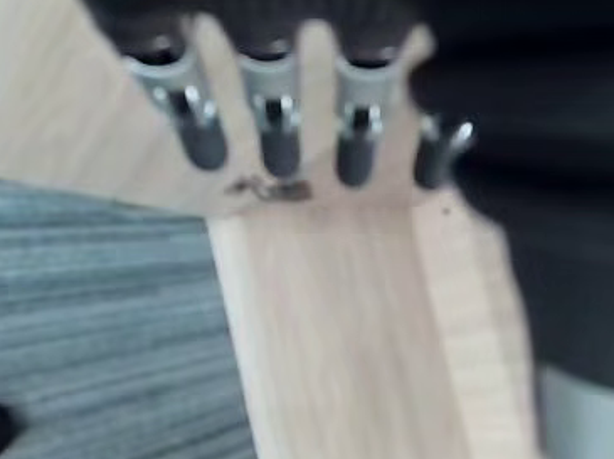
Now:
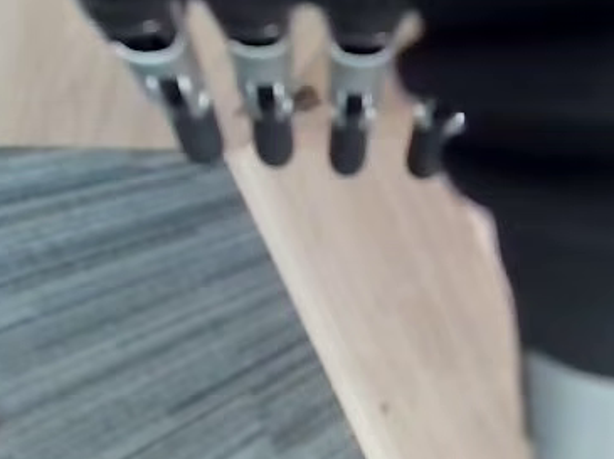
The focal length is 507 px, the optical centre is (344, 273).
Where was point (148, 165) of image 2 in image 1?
[126, 216]
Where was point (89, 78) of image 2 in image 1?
[78, 135]
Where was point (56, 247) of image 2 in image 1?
[3, 284]
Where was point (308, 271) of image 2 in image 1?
[263, 355]
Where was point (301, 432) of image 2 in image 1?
out of view
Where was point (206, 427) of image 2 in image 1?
out of view
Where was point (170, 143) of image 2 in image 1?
[152, 202]
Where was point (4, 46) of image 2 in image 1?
out of view
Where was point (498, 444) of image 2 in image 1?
out of view
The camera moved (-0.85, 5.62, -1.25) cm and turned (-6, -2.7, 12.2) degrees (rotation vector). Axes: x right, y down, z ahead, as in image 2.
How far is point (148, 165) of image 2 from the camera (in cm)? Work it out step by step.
Same point in image 1: (126, 216)
Lens distortion: small
With the camera's turn undone = (126, 216) rotated by (6, 2.7, -12.2) degrees = (139, 208)
Shift in y = 208 - 165 = 43 px
Pixels from centre = 208 - 273 = -65 px
Depth = (focal length * move down - pixels from centre * move ahead) / shift = (507 * 5.62 - (-65) * (-1.25)) / 43 = (2849.34 - 81.25) / 43 = 2768.09 / 43 = 64.4 cm
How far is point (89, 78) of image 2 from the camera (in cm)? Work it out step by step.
Same point in image 1: (78, 135)
Lens distortion: small
With the camera's turn undone = (78, 135) rotated by (6, 2.7, -12.2) degrees = (72, 139)
Shift in y = 139 - 78 = 61 px
Pixels from centre = 139 - 273 = -134 px
Depth = (focal length * move down - pixels from centre * move ahead) / shift = (507 * 5.62 - (-134) * (-1.25)) / 61 = (2849.34 - 167.5) / 61 = 2681.84 / 61 = 44.0 cm
